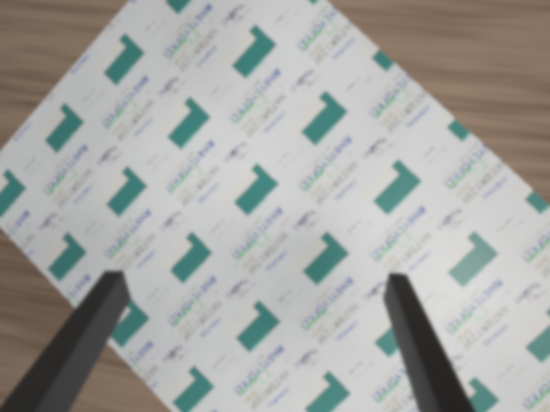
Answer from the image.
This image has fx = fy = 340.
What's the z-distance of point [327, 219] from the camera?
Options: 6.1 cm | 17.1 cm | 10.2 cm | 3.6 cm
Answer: 17.1 cm
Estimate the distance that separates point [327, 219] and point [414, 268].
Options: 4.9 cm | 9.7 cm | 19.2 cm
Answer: 4.9 cm
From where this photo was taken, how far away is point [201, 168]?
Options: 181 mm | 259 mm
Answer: 181 mm
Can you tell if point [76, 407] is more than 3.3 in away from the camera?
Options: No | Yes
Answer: Yes
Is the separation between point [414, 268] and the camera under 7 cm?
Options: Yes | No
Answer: No
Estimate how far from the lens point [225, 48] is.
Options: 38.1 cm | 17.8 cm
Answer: 17.8 cm
